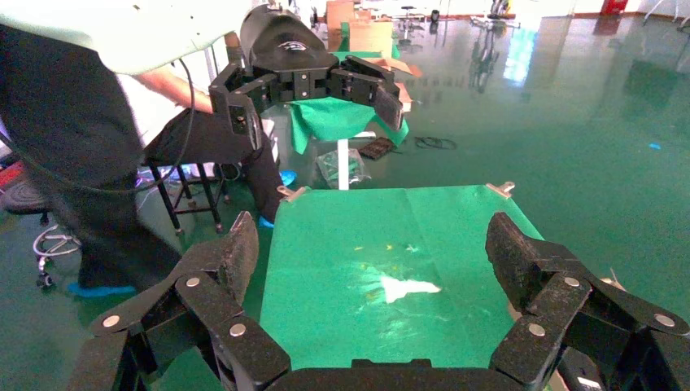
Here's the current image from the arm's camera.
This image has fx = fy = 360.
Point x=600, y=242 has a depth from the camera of 6ft.
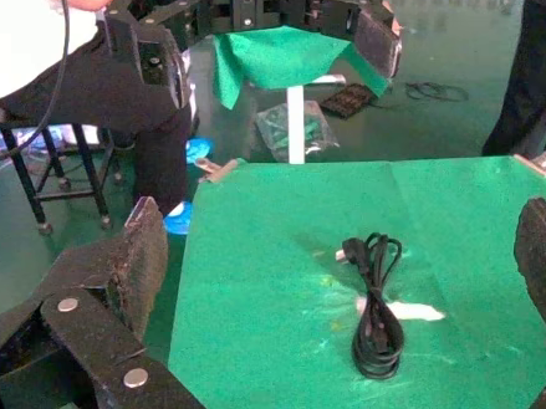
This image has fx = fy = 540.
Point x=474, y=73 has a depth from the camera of 9ft.
